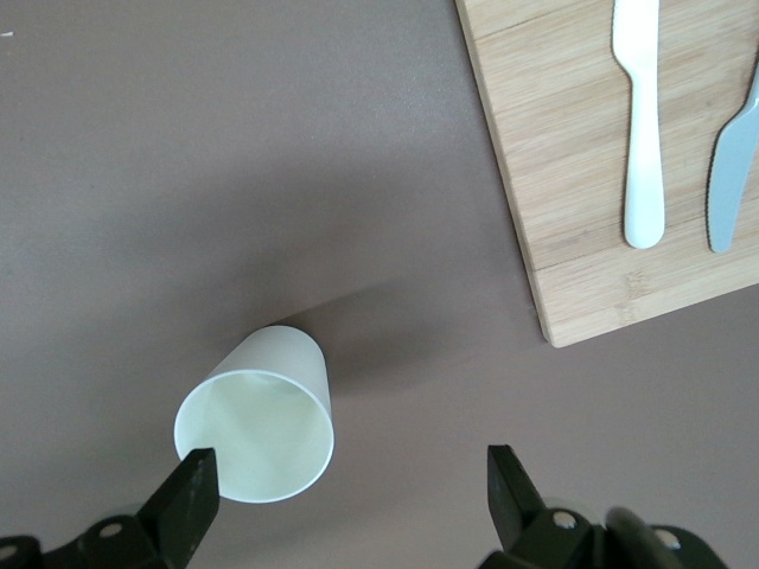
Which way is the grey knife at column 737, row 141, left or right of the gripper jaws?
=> Right
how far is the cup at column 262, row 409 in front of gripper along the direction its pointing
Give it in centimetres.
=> 12.2 centimetres
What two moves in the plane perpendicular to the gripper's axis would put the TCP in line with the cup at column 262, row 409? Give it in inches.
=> 2.5 inches to the left; 1.3 inches down
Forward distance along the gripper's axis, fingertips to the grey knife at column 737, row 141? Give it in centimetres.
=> 10.2 centimetres
